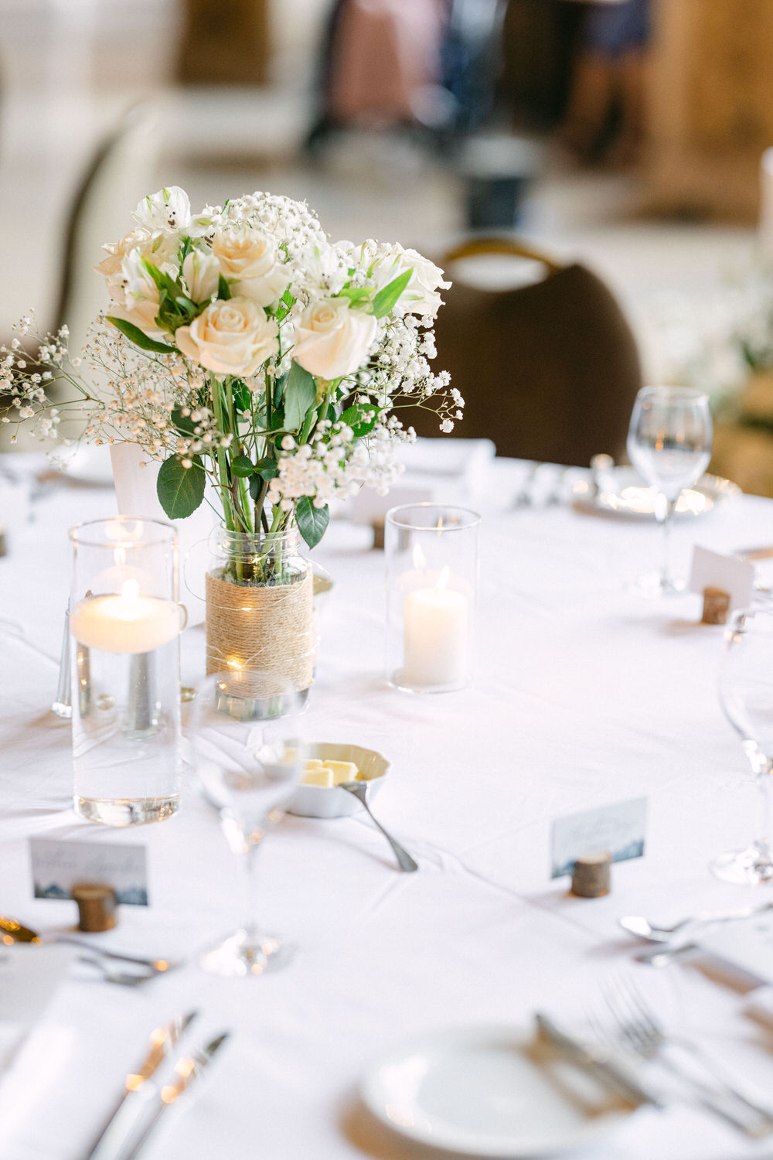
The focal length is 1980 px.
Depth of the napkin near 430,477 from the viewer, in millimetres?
2304 millimetres.
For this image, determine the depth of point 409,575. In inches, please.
68.7 inches.
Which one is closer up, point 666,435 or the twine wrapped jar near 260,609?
The twine wrapped jar near 260,609.
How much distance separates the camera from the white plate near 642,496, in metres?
2.287 metres.
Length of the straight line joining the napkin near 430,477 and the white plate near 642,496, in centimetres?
24.6 centimetres.
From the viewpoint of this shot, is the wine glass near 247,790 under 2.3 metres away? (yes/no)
Yes.
